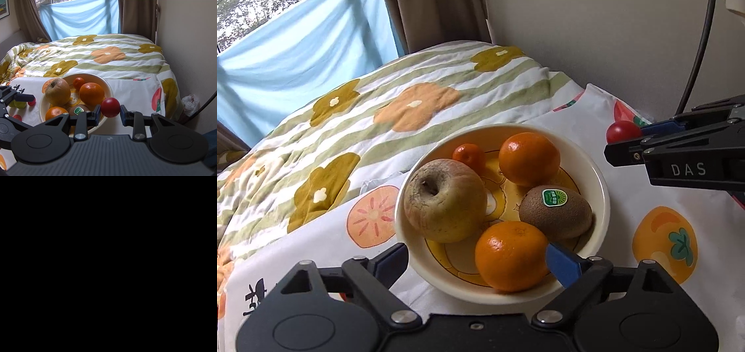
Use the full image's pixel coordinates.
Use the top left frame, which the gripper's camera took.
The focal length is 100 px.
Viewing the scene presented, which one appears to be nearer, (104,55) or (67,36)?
(104,55)

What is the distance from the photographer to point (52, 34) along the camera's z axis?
1.437 meters

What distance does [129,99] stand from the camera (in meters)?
0.272

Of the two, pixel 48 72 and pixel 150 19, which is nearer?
pixel 48 72

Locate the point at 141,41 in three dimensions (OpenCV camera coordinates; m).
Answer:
(0.354, -0.466, 1.020)

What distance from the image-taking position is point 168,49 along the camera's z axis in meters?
0.916

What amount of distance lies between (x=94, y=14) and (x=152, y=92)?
1480mm

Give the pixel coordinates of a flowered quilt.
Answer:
(101, 57)

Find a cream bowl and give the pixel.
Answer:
(108,86)

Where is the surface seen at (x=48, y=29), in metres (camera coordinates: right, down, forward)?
(-1.085, -0.946, 1.358)

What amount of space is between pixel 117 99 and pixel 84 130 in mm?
216

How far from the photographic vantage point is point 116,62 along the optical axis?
2.424ft

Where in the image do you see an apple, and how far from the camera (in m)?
[58, 92], 0.219 m

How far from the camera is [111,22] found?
1.340m

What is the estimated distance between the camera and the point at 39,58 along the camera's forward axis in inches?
36.01

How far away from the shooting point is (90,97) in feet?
0.750

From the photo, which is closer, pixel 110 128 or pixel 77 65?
pixel 110 128

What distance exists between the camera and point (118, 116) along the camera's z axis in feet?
0.770

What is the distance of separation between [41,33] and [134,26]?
1555mm

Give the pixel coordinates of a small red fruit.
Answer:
(32,103)

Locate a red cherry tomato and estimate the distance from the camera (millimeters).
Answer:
(110, 107), 131 millimeters

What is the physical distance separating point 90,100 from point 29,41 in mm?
1970

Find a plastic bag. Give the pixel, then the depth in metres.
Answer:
(190, 102), 0.518 metres
